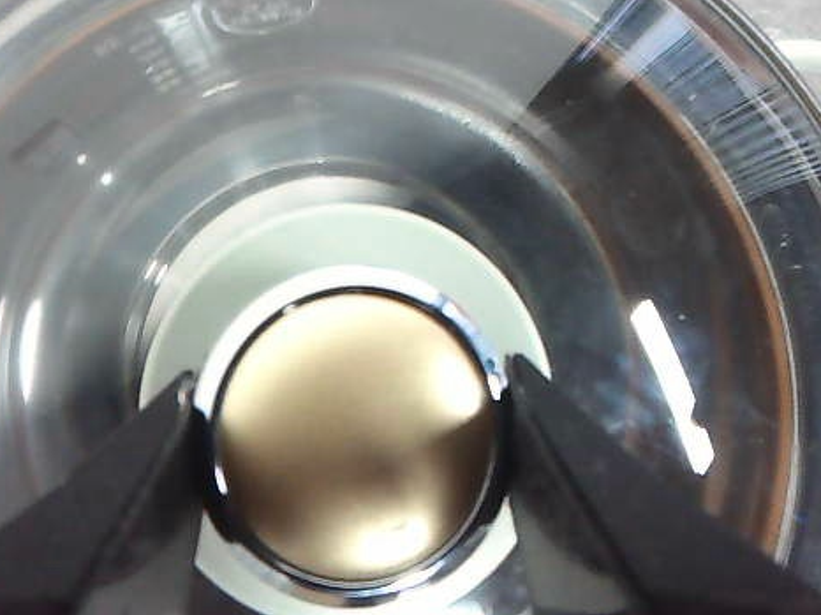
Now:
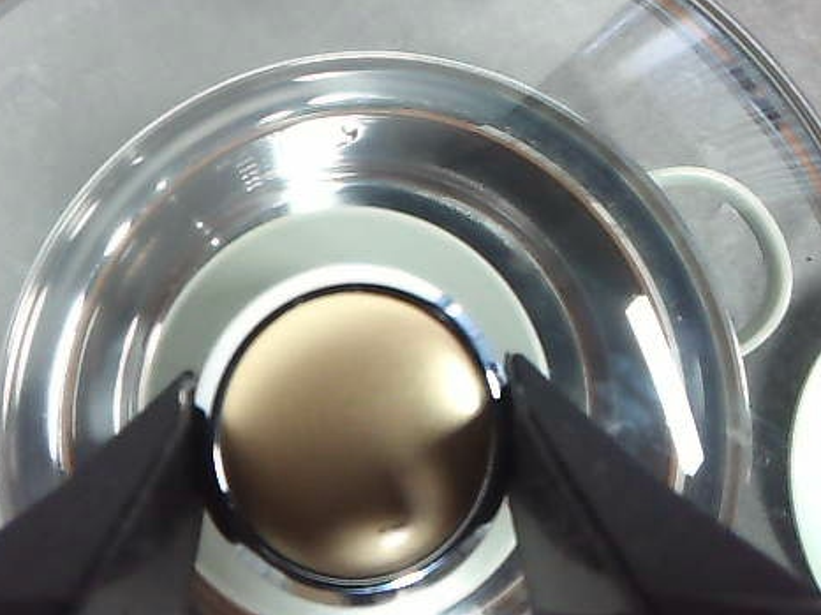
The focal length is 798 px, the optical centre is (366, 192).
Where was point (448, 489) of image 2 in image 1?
moved
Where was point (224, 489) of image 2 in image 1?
moved
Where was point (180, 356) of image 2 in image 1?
moved
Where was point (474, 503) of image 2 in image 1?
moved
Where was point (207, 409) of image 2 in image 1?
moved
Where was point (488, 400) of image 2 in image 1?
moved
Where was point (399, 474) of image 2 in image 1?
moved
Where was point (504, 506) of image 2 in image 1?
moved
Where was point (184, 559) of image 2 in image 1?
on the gripper
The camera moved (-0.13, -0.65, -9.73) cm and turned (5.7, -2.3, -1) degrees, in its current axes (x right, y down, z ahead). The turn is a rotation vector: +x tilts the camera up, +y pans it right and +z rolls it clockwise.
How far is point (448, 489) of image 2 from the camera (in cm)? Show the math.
Same point in image 1: it moved, so can't triangulate
Estimated depth ≈ 10.9 cm
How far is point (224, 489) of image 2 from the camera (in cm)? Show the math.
Same point in image 1: it moved, so can't triangulate
Estimated depth ≈ 10.8 cm
